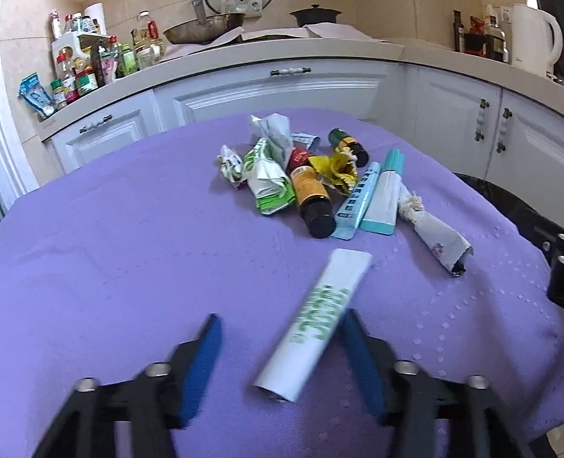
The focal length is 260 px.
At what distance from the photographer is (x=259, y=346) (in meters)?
0.11

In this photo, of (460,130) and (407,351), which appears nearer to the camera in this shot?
(407,351)

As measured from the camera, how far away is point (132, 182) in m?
0.30

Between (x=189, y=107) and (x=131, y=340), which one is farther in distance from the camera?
(x=189, y=107)

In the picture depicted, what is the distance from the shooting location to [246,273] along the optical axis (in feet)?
0.49

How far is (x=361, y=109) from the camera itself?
780 mm

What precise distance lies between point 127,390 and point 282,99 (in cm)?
79.2

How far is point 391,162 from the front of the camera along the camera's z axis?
0.20 metres

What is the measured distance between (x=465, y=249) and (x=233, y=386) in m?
0.14

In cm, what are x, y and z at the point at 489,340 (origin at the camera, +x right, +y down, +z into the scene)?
(10.9, 5.5, 9.3)

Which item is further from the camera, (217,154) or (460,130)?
(460,130)

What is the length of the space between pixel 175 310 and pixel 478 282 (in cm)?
18.3

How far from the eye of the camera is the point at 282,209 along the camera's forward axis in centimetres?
20.1

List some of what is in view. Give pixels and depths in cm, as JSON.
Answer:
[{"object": "purple tablecloth", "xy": [108, 245], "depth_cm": 19.1}]

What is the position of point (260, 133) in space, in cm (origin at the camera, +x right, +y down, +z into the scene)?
(-2.6, -11.5, 29.7)

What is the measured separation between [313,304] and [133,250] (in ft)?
0.48

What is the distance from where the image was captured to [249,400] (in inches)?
3.58

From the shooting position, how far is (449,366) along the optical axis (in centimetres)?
8.9
